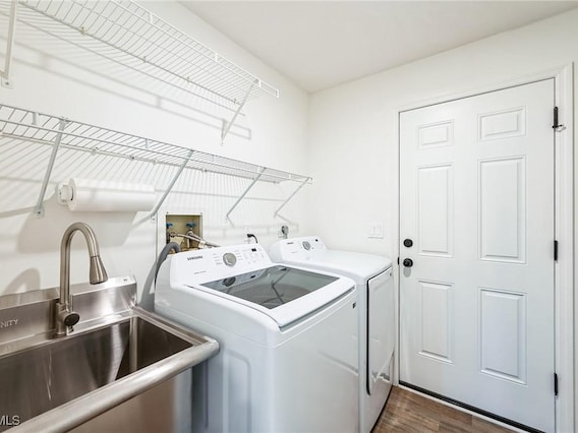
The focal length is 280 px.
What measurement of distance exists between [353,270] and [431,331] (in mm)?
1060

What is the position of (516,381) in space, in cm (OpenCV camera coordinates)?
(148, 108, 189)

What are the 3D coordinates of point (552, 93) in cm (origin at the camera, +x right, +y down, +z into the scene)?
(161, -76, 178)

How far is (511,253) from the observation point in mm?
1906

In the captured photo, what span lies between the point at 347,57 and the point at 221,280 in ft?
6.19

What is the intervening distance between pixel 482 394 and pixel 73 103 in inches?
117

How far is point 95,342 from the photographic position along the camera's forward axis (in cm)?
110

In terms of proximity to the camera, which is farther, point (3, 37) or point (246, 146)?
point (246, 146)

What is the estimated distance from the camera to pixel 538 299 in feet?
5.98

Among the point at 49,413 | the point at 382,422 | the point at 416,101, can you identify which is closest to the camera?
the point at 49,413

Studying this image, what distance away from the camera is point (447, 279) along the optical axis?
210 cm

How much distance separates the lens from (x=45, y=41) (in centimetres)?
107

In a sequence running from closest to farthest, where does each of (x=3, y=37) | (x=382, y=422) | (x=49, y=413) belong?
1. (x=49, y=413)
2. (x=3, y=37)
3. (x=382, y=422)

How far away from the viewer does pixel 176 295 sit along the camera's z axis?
1.20 meters

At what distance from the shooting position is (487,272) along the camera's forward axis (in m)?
1.97

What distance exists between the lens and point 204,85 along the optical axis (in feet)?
5.59

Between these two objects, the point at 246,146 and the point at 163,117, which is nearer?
the point at 163,117

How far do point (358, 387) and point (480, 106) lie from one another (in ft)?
6.58

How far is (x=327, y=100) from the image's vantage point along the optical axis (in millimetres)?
2664

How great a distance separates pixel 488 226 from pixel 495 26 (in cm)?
130

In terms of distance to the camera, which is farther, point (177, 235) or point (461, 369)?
point (461, 369)

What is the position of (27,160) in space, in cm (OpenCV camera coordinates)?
(-101, -22, 102)

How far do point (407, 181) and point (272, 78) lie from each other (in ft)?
4.53
